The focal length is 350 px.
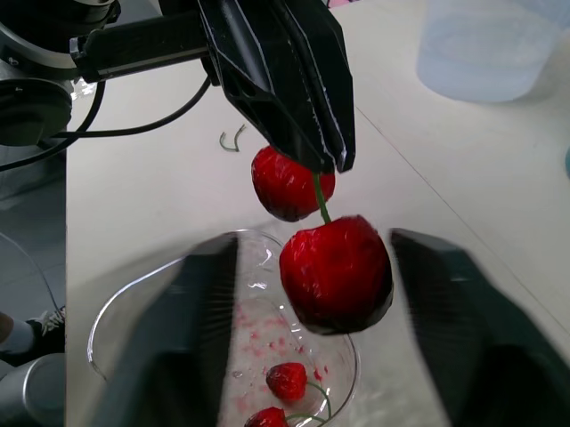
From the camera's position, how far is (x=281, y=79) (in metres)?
0.073

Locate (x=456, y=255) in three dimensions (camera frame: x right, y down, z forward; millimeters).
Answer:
(40, 10, 82)

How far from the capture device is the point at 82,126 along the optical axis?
0.283 meters

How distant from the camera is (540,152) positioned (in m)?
0.393

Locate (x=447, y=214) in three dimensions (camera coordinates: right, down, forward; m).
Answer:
(0.163, 0.000, 0.351)

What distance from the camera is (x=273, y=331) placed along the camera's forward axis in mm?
295

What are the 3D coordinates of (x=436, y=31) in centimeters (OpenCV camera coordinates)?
(19.6, -23.8, 44.8)

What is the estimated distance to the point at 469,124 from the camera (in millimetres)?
436

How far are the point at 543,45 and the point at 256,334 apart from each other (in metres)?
0.447

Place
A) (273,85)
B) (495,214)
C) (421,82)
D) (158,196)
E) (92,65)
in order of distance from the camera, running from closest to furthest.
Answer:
(273,85) → (92,65) → (495,214) → (158,196) → (421,82)

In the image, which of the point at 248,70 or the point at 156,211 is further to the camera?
the point at 156,211

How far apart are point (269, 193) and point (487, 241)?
0.302 meters

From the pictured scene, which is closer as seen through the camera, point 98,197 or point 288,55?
point 288,55

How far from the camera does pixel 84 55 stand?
0.128 metres

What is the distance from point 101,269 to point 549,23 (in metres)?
0.546

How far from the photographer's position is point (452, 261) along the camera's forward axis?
79 millimetres

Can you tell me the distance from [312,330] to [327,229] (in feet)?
0.086

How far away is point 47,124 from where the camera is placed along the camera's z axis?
0.785 feet

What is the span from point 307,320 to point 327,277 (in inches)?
0.54

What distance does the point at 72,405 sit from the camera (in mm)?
276

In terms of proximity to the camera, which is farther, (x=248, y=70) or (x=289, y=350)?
(x=289, y=350)

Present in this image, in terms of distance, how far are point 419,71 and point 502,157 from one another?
0.192 metres

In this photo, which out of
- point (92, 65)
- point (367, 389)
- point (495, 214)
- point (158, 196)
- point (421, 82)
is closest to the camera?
point (92, 65)
